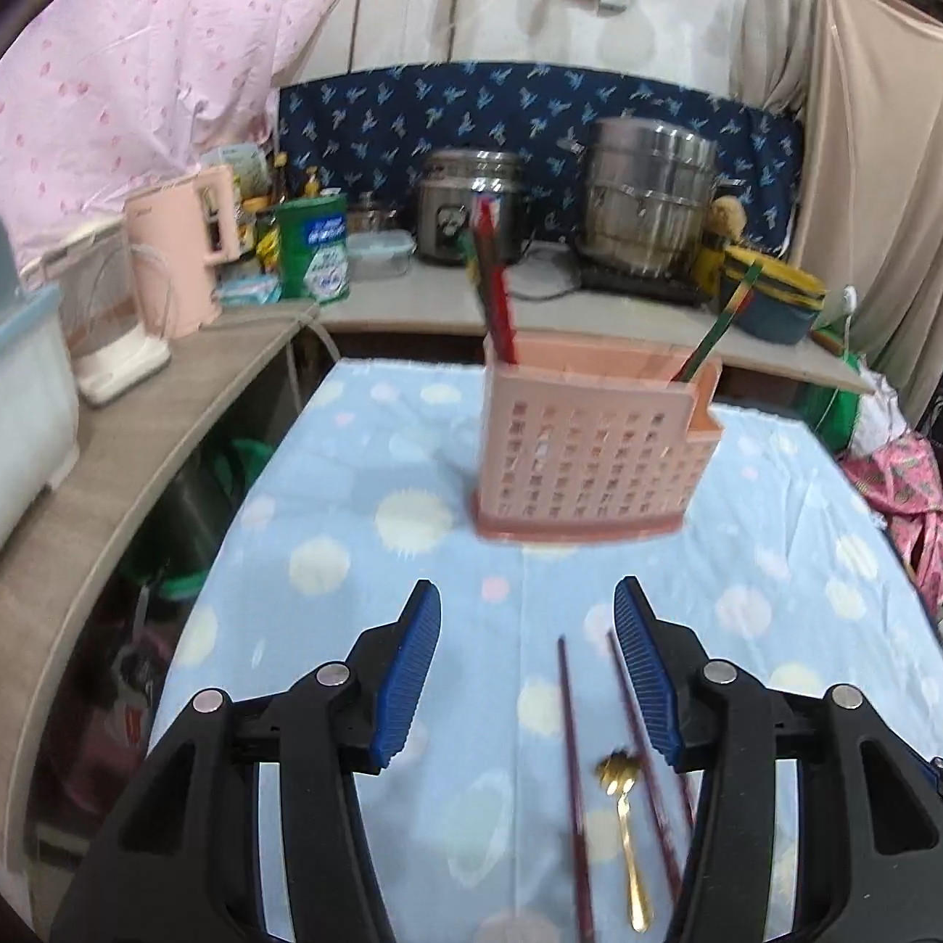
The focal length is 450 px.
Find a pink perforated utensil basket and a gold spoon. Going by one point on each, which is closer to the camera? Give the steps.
Pink perforated utensil basket: at (594, 447), depth ≈ 29.9 cm
Gold spoon: at (618, 771), depth ≈ 21.3 cm
Comparison: 21.3 < 29.9
Closer to the camera: gold spoon
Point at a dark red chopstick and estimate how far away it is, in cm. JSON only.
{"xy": [574, 797], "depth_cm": 20.4}
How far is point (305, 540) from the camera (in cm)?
31.7
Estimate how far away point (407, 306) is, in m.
0.675
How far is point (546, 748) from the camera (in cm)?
22.8
